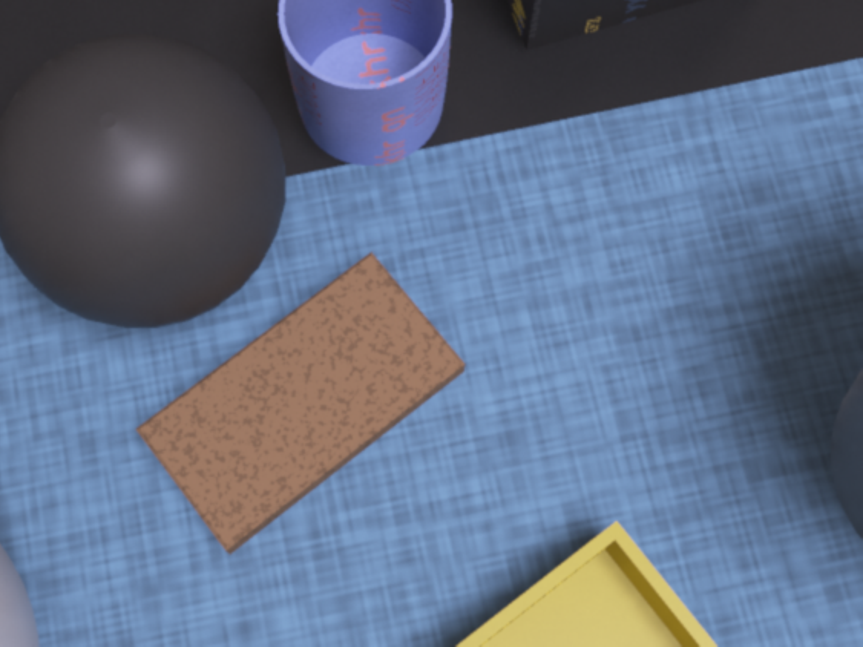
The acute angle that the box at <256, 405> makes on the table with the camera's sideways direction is 39°.
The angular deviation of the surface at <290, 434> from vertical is 90°.
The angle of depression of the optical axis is 74°.
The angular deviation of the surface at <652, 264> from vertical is 90°.
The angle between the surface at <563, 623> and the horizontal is 0°.
